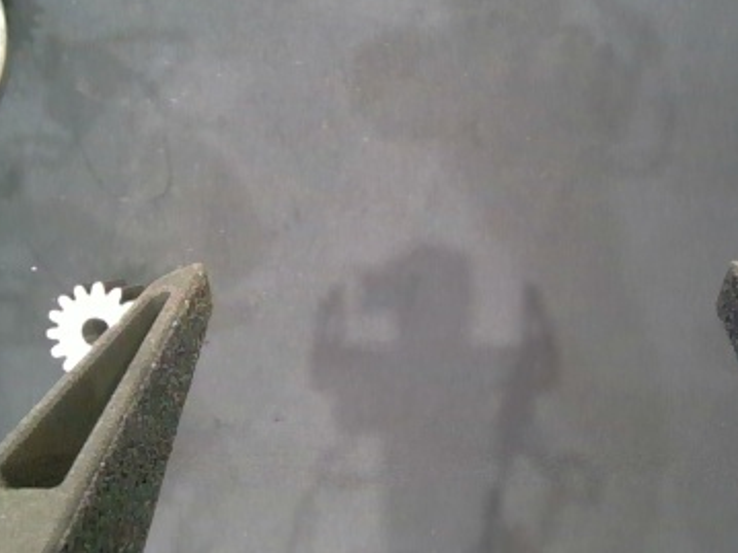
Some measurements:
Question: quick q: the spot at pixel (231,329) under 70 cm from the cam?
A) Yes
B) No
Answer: A)

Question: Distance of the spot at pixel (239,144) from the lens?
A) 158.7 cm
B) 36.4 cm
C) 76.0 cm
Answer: B)

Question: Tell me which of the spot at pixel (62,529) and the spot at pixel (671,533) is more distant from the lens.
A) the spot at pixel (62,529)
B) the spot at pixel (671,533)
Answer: B)

